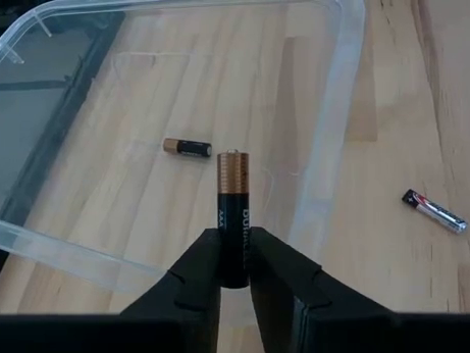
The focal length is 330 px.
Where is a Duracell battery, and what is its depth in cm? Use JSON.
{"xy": [231, 159], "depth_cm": 10.2}
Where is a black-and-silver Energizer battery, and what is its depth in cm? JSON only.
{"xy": [413, 199], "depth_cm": 25.1}
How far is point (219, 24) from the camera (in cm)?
43.3
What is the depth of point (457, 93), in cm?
29.0
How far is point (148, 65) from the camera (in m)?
0.43
